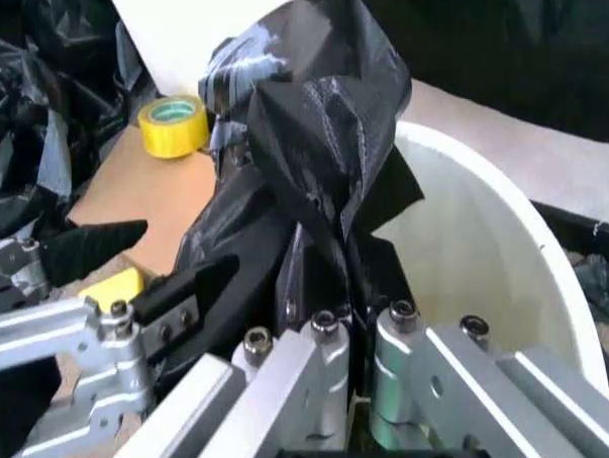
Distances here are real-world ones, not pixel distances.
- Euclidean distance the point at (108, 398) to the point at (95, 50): 79.7 centimetres
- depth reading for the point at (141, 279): 57.4 centimetres
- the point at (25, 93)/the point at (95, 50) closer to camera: the point at (25, 93)
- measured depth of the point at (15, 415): 11.0 centimetres
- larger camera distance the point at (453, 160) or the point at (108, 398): the point at (453, 160)
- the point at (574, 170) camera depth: 37.4 centimetres
